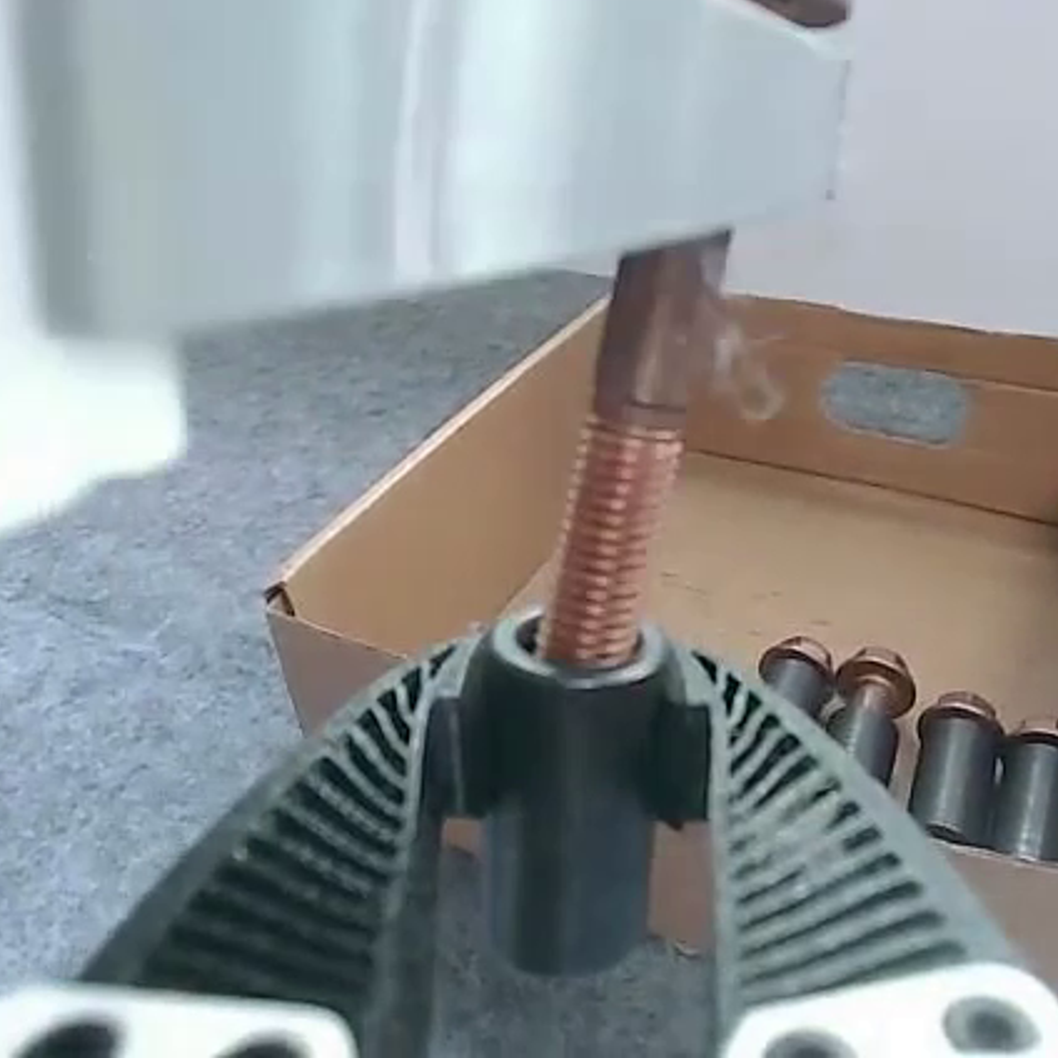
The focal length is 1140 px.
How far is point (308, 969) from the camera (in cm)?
8.0
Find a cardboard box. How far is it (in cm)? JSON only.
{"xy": [1021, 557], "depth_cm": 33.9}
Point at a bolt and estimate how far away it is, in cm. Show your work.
Location: (794, 664)
Endpoints: (769, 646), (831, 692)
Apparent size = √((831 − 769)² + (692 − 646)²) = 77 px
True size ≈ 1.8 cm
Distance = focal length × true size / apparent size = 1140 × 1.8 / 77 = 26.6 cm
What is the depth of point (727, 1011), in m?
0.076
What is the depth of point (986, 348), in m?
0.336
